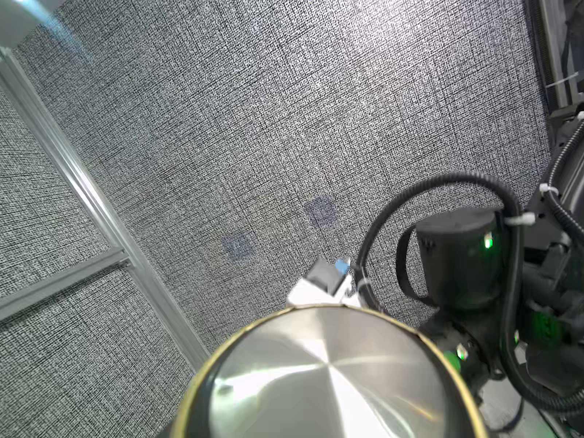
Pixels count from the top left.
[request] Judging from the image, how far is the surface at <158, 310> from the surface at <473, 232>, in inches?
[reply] About 29.6 inches, straight-line.
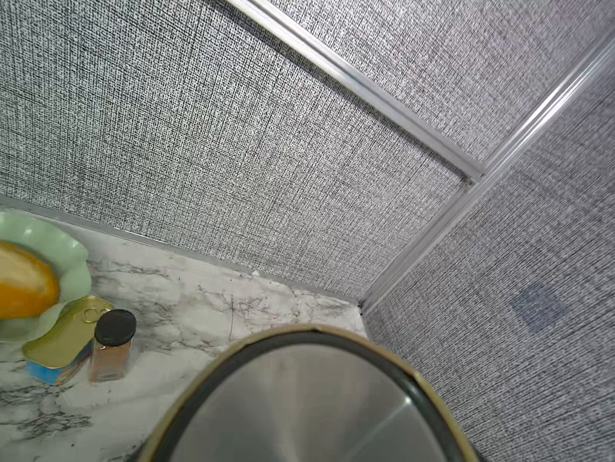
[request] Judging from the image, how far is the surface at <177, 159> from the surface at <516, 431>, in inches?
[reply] About 30.3 inches, straight-line.
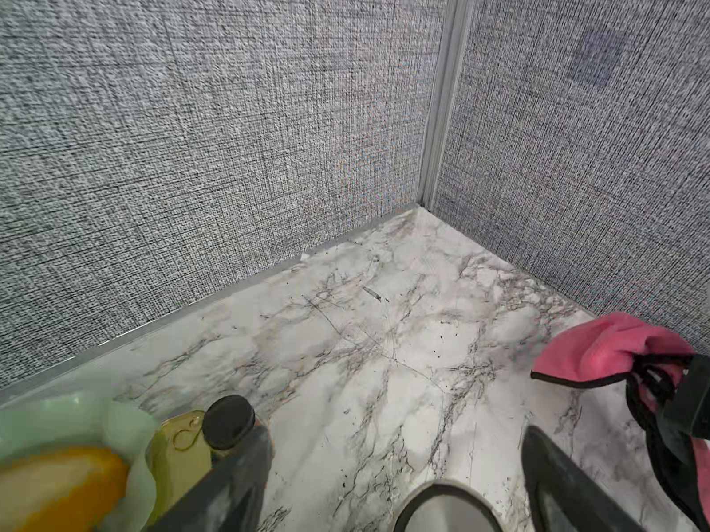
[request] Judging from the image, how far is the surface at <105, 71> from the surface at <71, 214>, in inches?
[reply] About 6.4 inches, straight-line.
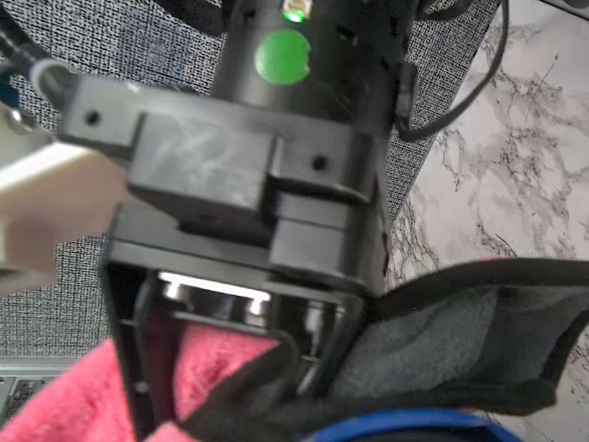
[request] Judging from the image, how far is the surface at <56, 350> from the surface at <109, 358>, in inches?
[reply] About 28.7 inches, straight-line.
